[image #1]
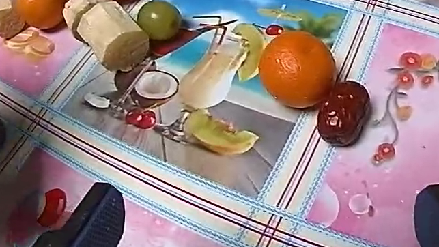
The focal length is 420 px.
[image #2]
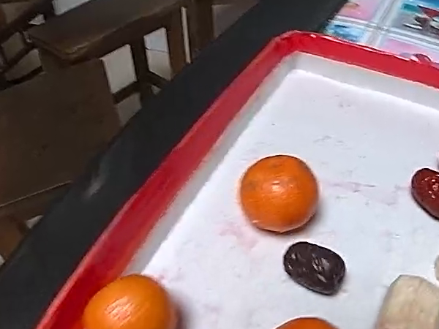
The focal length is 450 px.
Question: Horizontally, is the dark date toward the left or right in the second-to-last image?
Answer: Right.

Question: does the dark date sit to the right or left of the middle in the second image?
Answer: Right.

